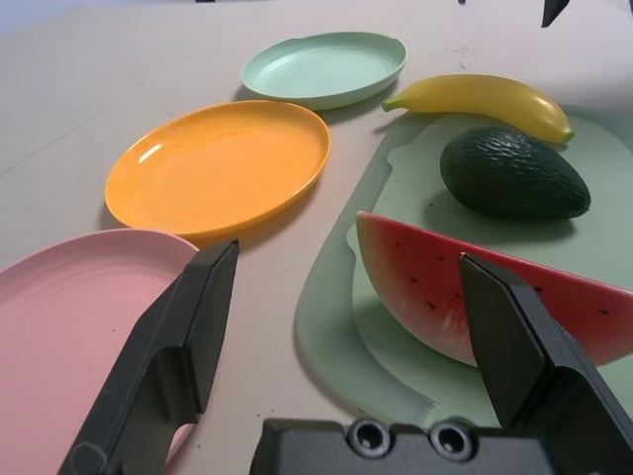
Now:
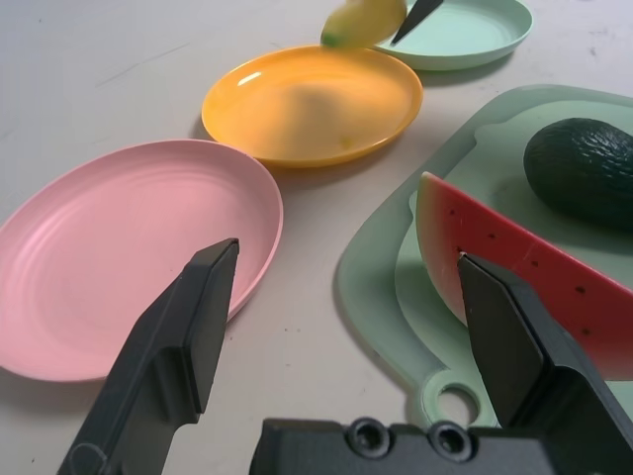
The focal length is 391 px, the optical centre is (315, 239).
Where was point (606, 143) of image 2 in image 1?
[508, 145]
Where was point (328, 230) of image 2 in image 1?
[274, 290]
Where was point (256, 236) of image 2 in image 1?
hidden
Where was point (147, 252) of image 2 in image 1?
[76, 372]
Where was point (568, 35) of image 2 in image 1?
[438, 56]
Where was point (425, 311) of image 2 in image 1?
[397, 349]
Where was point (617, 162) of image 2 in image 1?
[523, 159]
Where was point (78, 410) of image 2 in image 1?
out of view
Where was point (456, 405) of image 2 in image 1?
hidden
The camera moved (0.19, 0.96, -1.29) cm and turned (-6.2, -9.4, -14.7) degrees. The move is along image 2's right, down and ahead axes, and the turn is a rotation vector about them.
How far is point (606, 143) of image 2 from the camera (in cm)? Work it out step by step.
Match in image 1: (508, 145)
Lens distortion: small
With the camera's turn undone = (508, 145) rotated by (6.2, 9.4, 14.7) degrees = (629, 155)
Parallax in x = 629 - 606 = 23 px
Pixels from centre = 629 - 315 = 314 px
Depth = (focal length * move right - pixels from centre * move ahead) / parallax = (391 * 0.19 - 314 * (-1.29)) / 23 = (74.29 - (-405.06)) / 23 = 479.35 / 23 = 20.8 cm
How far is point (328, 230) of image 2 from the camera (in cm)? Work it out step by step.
Match in image 1: (274, 290)
Lens distortion: small
With the camera's turn undone = (274, 290) rotated by (6.2, 9.4, 14.7) degrees = (332, 244)
Parallax in y = 244 - 230 = 14 px
Pixels from centre = 244 - 239 = 5 px
Depth = (focal length * move down - pixels from centre * move ahead) / parallax = (391 * 0.96 - 5 * (-1.29)) / 14 = (375.36 - (-6.45)) / 14 = 381.81 / 14 = 27.3 cm
